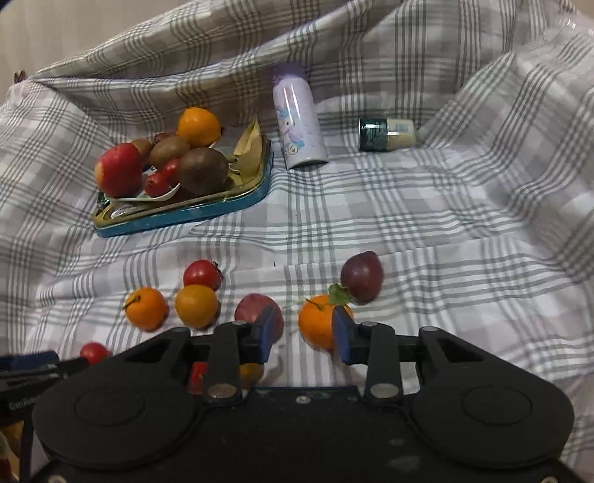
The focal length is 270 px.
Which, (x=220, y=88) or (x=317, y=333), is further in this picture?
(x=220, y=88)

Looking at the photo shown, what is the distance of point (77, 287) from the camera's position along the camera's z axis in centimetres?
27.5

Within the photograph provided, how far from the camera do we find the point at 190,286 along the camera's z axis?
23.5cm

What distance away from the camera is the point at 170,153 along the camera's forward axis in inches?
13.81

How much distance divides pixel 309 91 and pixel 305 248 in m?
0.280

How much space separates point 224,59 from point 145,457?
0.529 meters

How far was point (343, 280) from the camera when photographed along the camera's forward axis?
0.238 meters

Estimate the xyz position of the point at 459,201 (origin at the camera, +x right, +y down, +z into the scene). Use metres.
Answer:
(0.200, -0.055, 0.319)

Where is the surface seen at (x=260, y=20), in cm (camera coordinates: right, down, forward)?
(-7.7, -37.6, 35.3)

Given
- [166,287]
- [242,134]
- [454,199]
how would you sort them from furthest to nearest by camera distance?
[242,134] → [454,199] → [166,287]

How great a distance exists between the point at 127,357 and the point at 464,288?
0.263 meters

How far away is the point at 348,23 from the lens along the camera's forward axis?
33.2 centimetres

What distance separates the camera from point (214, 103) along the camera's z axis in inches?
18.02

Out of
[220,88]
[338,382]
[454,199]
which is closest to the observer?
[338,382]

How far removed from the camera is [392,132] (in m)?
0.416

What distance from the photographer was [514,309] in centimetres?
20.0

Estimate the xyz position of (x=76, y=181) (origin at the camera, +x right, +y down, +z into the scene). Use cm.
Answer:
(-43.6, -11.9, 38.3)

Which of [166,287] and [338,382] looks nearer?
[338,382]

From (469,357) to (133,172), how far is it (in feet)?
1.361

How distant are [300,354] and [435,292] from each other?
13.2cm

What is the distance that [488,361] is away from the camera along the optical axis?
6.0 cm

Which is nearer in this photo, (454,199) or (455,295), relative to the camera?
(455,295)

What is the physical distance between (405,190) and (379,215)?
0.211 feet
